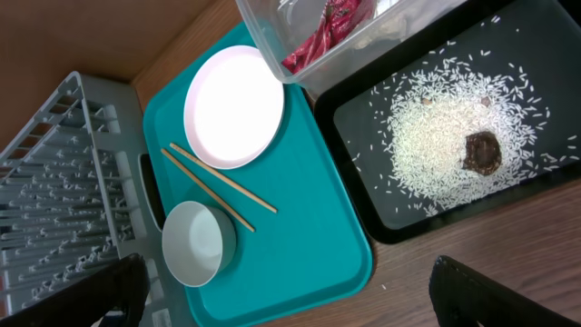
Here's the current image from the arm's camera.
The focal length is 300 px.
1. How far should the hand move laterally to line up with the black tray at (541, 46)? Tell me briefly.
24.6 cm to the right, roughly.
2. What distance lies between the bowl at (198, 236) and the tips of the gripper? Tell me briefly.
About 40.9 cm.
3. Left/right offset of the pale pink plate at (234, 98) with respect to the end effector? Tell me briefly.
Probably 8.5 cm to the left.
4. How far to the side of the end effector does the red wrapper at (339, 25) lie? Tell me briefly.
Just about 5.4 cm to the right.
5. gripper pushed 40 cm where it points... still short of the teal tray at (300, 267)?
No
6. What lateral correction lines the TCP up with the teal tray at (300, 267)? Tell me briefly.
Roughly 1.4 cm to the right.
